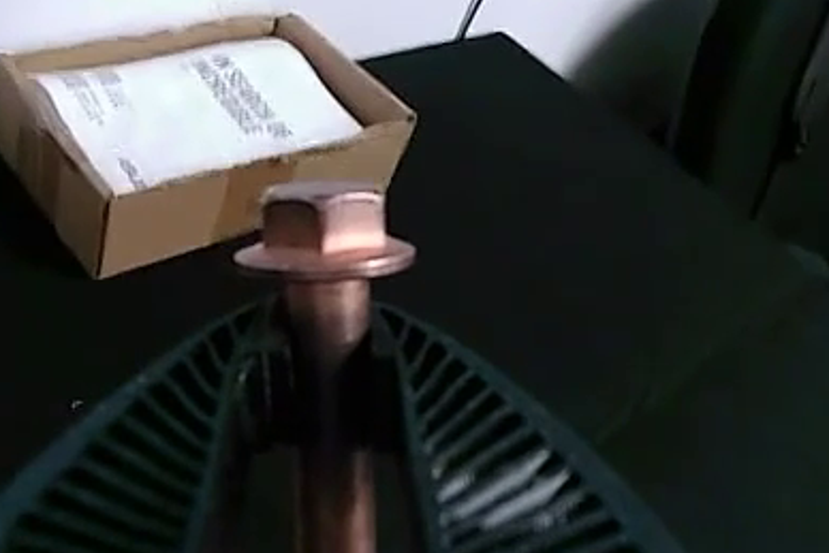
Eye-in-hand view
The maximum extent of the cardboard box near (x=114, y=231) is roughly 20 cm.
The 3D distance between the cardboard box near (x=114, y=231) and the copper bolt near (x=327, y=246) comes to 31 cm.
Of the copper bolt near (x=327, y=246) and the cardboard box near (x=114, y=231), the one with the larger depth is the cardboard box.
